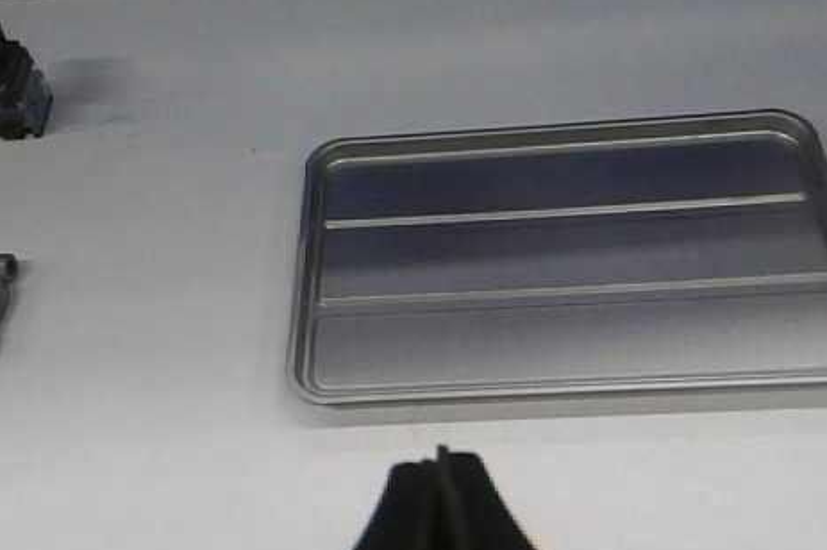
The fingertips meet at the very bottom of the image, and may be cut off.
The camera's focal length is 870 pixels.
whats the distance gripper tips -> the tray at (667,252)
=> 277 mm
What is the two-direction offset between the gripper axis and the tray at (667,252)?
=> 102 mm to the right / 46 mm down
